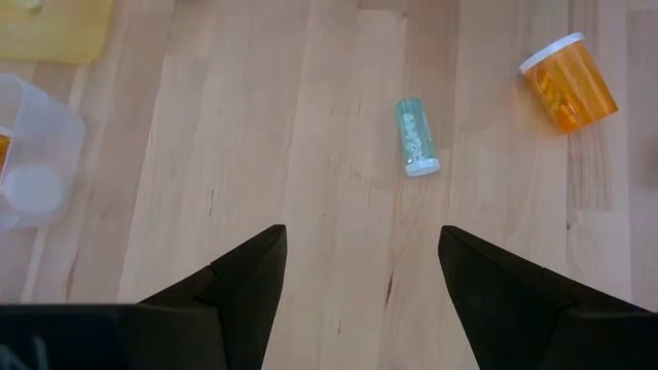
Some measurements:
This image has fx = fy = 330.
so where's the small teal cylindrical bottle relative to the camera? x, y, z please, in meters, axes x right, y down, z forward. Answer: [0.071, -0.030, 0.271]
